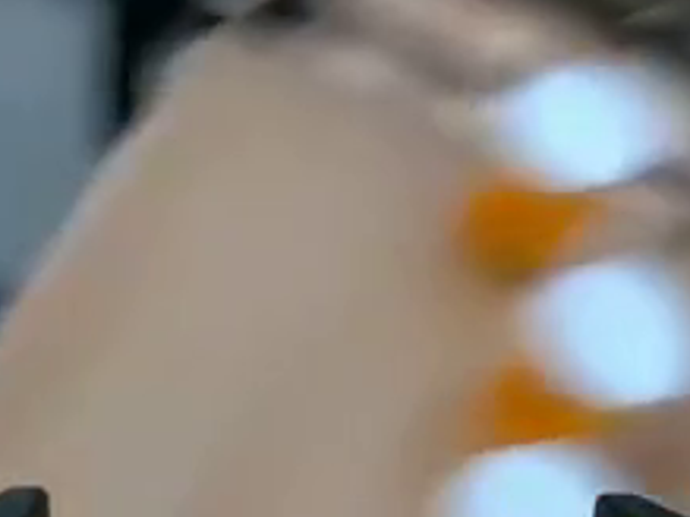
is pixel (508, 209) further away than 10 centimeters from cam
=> yes
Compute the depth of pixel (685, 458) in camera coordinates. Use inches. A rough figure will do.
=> 20 inches.
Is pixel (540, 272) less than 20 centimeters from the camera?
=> no
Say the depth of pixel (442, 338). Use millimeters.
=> I'd say 342 millimeters.
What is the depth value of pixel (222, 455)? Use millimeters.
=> I'd estimate 308 millimeters.
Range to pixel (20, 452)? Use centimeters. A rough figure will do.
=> It's 30 centimeters away.
